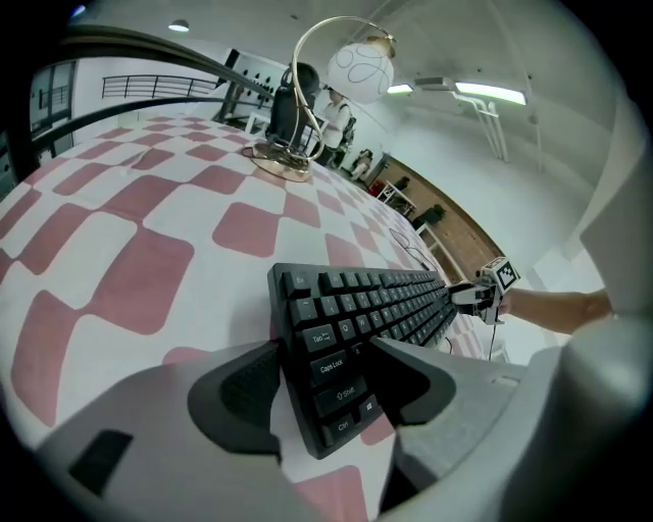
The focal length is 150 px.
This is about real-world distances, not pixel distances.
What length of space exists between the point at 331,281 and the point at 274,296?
4.4cm

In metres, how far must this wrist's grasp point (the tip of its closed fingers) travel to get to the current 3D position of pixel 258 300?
0.068

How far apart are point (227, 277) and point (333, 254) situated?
141 mm

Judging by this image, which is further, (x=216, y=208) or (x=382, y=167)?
(x=382, y=167)

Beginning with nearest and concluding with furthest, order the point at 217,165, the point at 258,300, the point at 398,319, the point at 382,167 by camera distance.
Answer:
the point at 258,300 < the point at 398,319 < the point at 217,165 < the point at 382,167

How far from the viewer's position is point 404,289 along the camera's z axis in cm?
19.3

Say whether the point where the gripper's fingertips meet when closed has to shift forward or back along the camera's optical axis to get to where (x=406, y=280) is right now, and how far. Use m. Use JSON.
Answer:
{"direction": "forward", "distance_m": 0.096}

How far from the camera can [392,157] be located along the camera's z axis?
4.421 m

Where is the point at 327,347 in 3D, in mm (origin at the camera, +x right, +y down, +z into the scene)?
(1, 62, 105)

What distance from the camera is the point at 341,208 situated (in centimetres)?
35.9

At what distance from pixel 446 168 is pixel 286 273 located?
456.4cm

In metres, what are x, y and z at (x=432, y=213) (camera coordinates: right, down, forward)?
(2.402, -1.110, 2.996)

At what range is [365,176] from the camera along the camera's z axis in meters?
5.300

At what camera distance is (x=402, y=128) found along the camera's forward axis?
13.515 ft

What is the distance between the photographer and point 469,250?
2295mm

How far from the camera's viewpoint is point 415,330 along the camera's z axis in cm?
16.6

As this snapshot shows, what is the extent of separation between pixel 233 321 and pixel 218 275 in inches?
1.63

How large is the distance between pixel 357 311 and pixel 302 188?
29.2cm

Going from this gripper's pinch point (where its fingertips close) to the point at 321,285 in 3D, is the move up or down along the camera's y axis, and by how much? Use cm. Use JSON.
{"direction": "up", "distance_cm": 3.5}

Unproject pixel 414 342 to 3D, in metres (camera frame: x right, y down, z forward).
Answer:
(0.101, 0.089, 0.150)

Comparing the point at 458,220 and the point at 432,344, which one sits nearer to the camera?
the point at 432,344

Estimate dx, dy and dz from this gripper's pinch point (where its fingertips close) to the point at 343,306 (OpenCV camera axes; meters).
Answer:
(0.006, -0.020, 0.005)

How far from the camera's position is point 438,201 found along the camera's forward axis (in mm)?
2983

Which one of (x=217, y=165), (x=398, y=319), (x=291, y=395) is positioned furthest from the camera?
(x=217, y=165)

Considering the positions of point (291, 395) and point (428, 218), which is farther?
point (428, 218)

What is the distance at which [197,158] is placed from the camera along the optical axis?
193 millimetres

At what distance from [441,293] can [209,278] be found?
39.4cm
